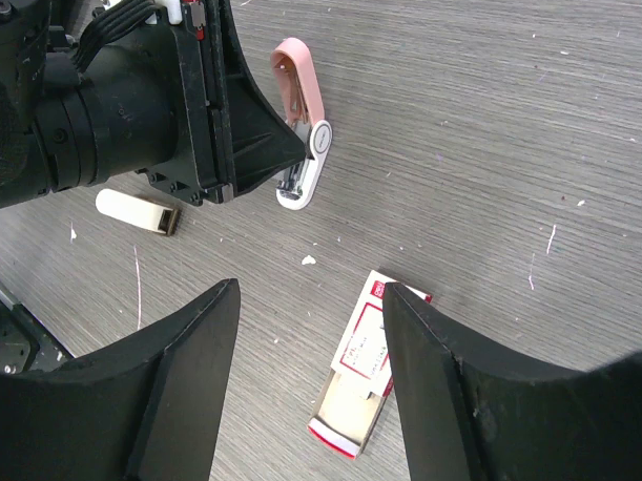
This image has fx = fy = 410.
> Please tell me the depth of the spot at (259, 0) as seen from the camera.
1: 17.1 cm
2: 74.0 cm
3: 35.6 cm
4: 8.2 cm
3
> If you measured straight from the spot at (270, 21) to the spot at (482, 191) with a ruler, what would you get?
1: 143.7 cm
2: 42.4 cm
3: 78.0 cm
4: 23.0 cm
4
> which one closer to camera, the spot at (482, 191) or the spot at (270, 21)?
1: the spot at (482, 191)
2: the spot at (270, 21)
1
